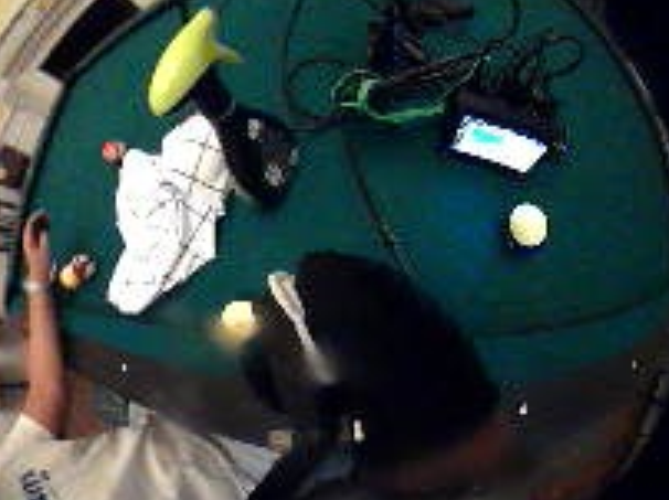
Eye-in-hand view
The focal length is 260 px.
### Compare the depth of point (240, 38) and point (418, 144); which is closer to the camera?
point (418, 144)

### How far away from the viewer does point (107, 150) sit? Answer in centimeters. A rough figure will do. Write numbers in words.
forty-one centimetres

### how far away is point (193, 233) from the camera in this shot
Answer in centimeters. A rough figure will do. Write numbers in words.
thirty-five centimetres

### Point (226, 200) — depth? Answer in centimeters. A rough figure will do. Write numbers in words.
thirty-eight centimetres

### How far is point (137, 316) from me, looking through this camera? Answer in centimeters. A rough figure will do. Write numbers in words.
thirty-seven centimetres

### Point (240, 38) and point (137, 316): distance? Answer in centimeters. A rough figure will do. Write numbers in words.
sixty-five centimetres

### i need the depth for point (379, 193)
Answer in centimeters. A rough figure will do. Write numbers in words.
thirty-six centimetres

